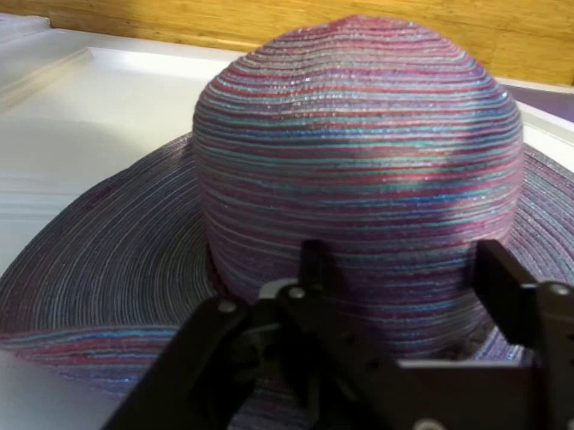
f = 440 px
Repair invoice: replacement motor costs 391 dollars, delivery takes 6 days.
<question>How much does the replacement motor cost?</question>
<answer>391 dollars</answer>
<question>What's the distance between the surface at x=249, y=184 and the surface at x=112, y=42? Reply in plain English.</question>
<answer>Just about 40.9 inches.</answer>
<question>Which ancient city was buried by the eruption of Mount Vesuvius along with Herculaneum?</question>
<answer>Pompeii</answer>
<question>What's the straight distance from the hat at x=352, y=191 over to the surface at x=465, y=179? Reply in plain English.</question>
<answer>They're about 1.6 inches apart.</answer>
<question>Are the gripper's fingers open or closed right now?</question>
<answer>Open</answer>
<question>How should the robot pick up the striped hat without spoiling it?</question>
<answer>Gently, without crushing its crown</answer>
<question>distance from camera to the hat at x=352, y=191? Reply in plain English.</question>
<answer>6.0 inches, roughly.</answer>
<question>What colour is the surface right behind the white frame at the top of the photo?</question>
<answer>It is a yellowish-brown wood colour.</answer>
